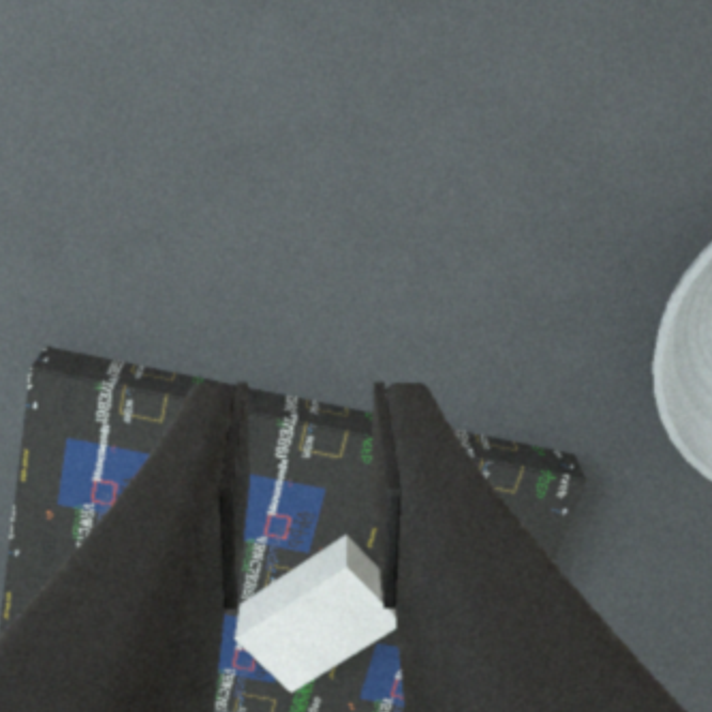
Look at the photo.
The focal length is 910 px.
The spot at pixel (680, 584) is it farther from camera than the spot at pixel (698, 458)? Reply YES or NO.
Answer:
YES
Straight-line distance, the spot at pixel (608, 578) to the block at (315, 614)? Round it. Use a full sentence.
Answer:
The distance from the spot at pixel (608, 578) to the block at (315, 614) is 14cm.
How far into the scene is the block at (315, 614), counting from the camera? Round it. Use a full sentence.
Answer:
The camera sees the block at (315, 614) at a depth of 38cm.
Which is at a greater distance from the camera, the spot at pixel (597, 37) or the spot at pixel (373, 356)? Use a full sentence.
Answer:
As for the spot at pixel (597, 37) and the spot at pixel (373, 356), the farther away is the spot at pixel (373, 356).
